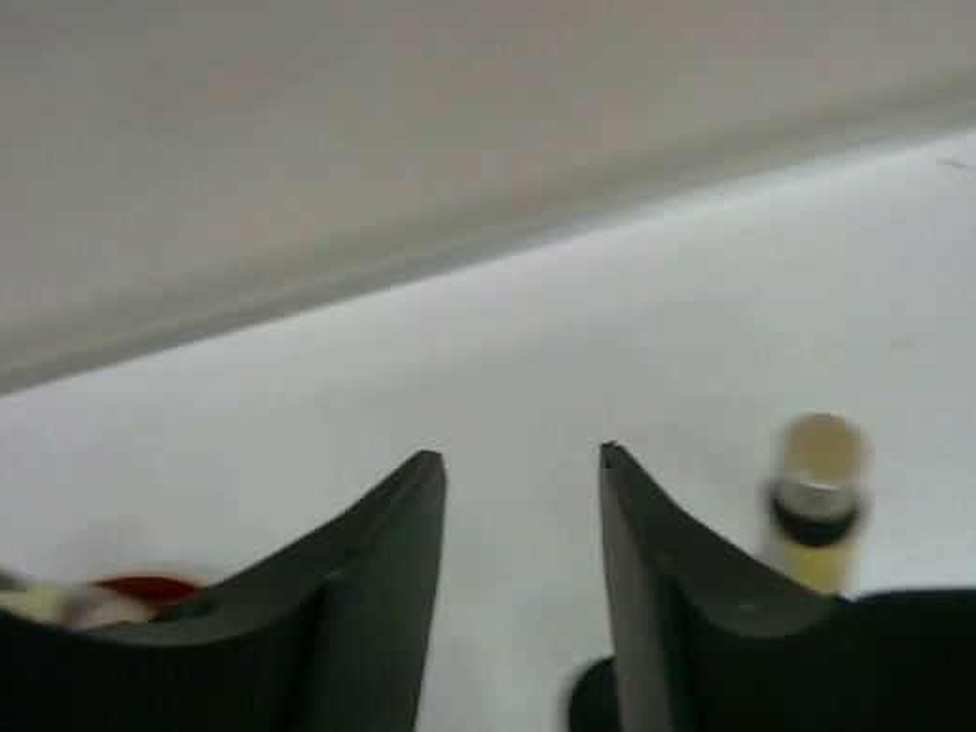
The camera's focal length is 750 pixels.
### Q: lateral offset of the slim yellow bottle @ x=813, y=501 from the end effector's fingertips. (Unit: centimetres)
9.5 cm right, approximately.

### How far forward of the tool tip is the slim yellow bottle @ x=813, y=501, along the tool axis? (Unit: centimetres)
Something like 4.4 cm.

